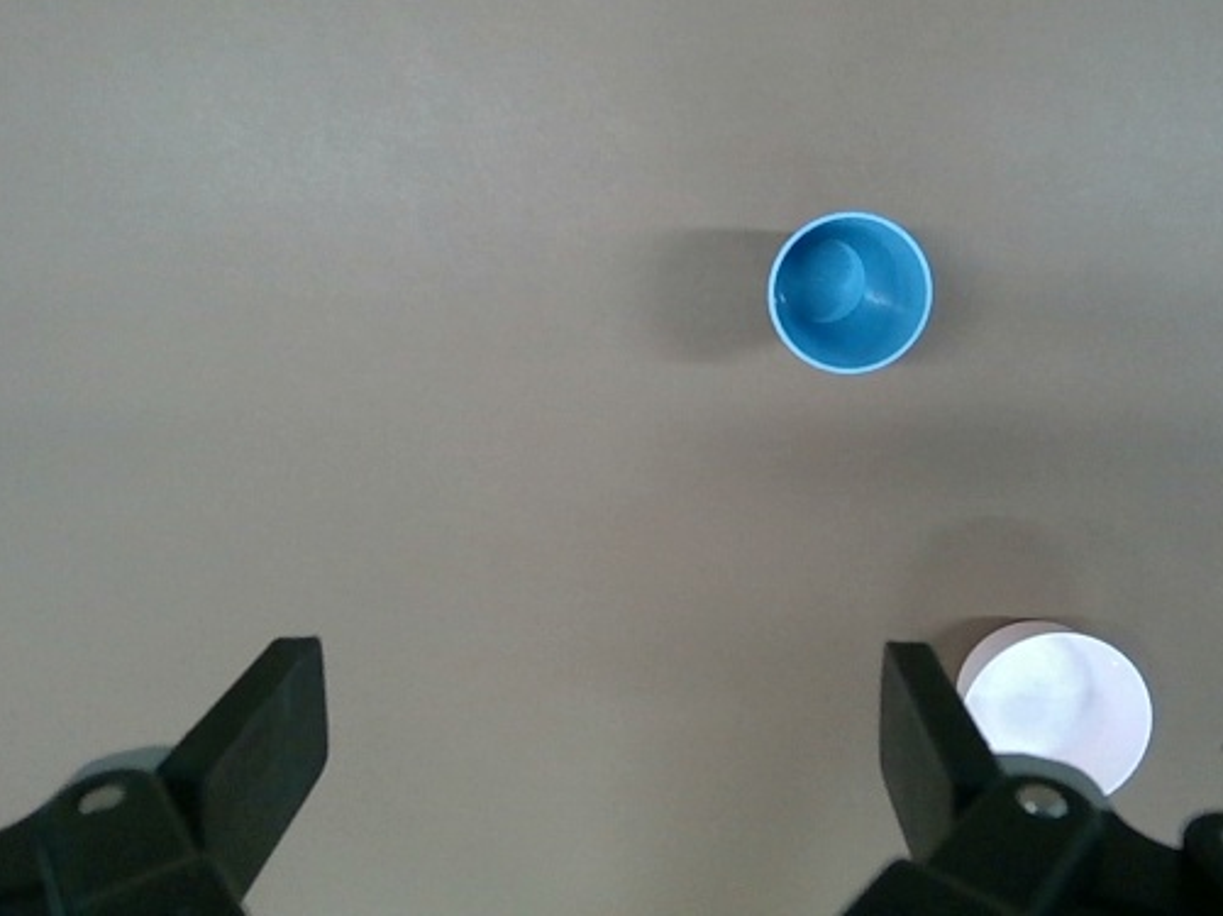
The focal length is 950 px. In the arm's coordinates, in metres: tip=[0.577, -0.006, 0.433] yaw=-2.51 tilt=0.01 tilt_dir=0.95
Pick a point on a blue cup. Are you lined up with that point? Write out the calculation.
Blue cup: at (853, 274)
Going straight down, the gripper lands at: (653, 377)
Error right in the image ≈ 0.122 m
Error up in the image ≈ 0.062 m
Image right, in the arm's axes = (cos(yaw), sin(yaw)) = (cos(-2.51), sin(-2.51)) = (-0.807, -0.590)
Image up, in the arm's axes = (-sin(yaw), cos(yaw)) = (0.590, -0.807)
Move = error right × image right + error up × image up = 0.122 × (-0.807, -0.590) + 0.062 × (0.590, -0.807) = (-0.062, -0.122) m
New position = tip + move = (0.577, -0.006) + (-0.062, -0.122) = (0.515, -0.128) m
Distance to move = √((-0.062)² + (-0.122)²) = 0.137 m
Lined up (within 0.02 m)? 0.137 ≥ 0.02, so no
